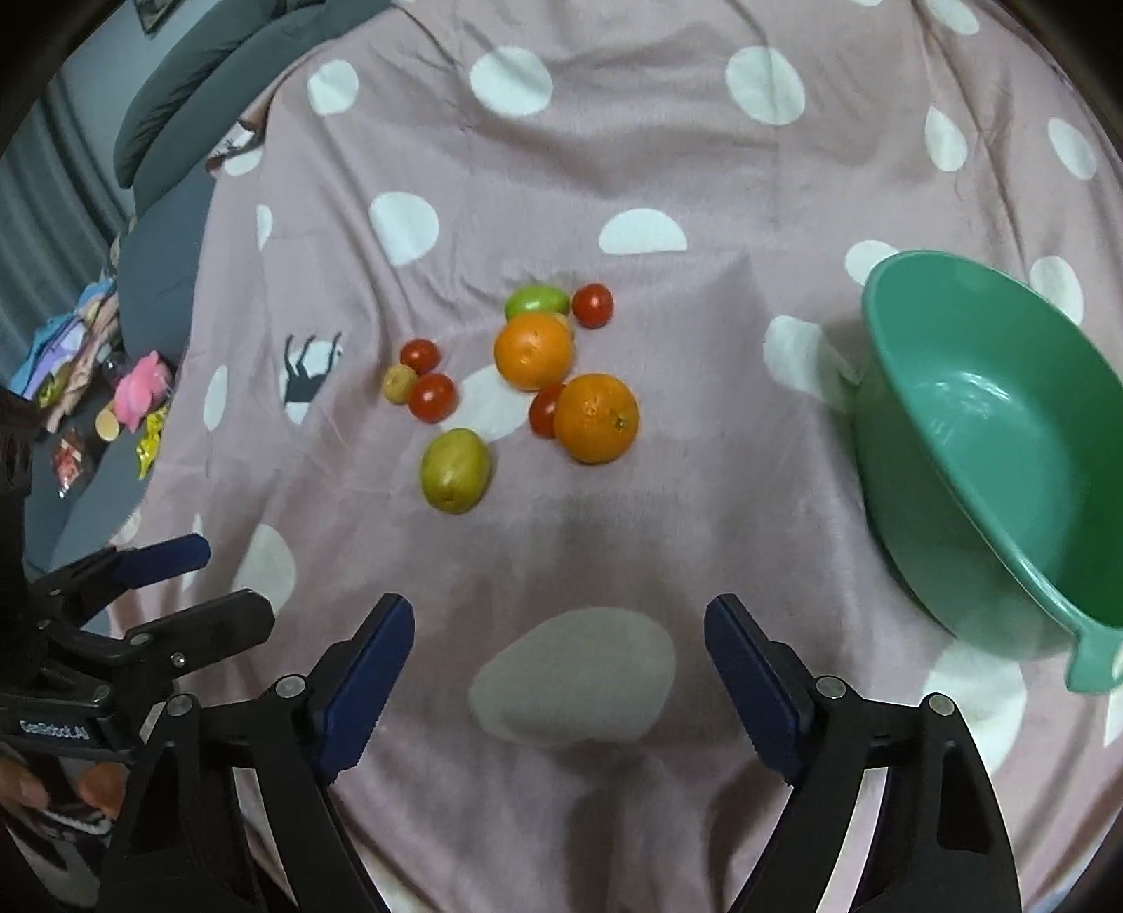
1. Does the smaller orange near (598, 410) measure less than 3in from side to side? (Y/N)
Y
2. Does the green fruit near (457, 461) measure less than 2.1in from side to side? (Y/N)
Y
3. how far apart the smaller orange near (598, 410) and the green fruit near (457, 461)
I need it in inches.
2.8in
4. distance from camera to the smaller orange near (598, 410), in inches?
7.5in
